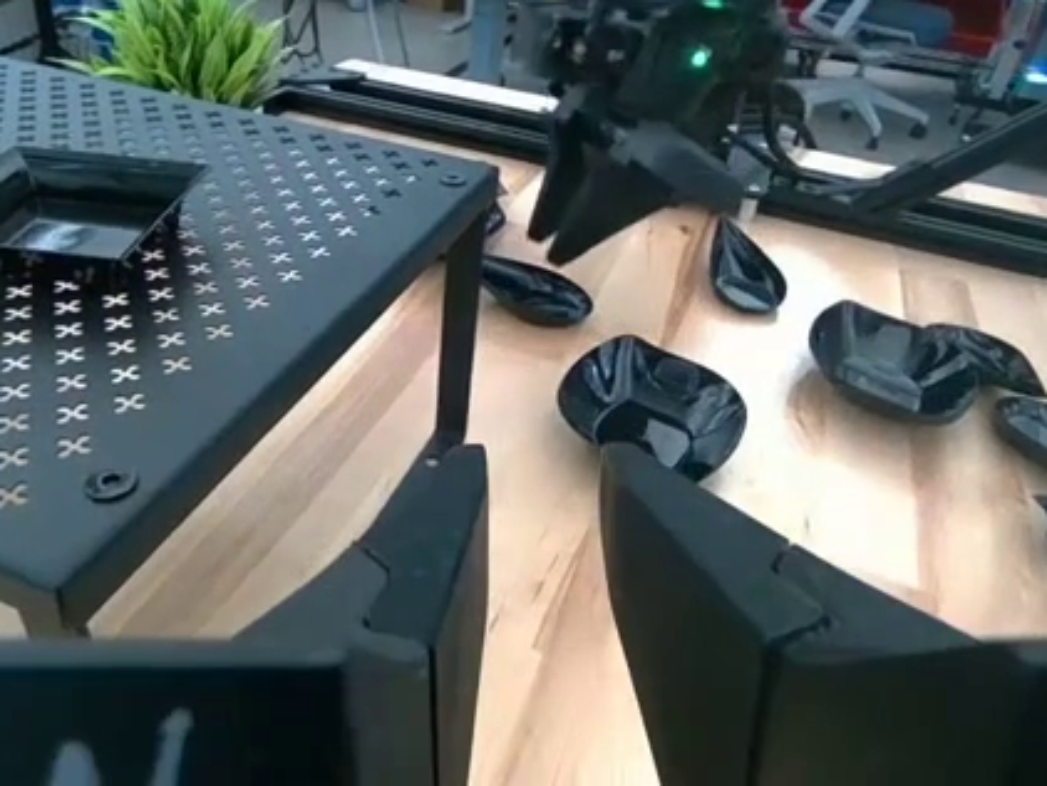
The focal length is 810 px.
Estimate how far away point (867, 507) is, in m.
0.363
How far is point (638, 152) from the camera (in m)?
0.391
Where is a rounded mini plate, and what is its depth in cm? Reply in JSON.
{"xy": [643, 397], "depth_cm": 37.9}
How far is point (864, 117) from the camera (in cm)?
350.6
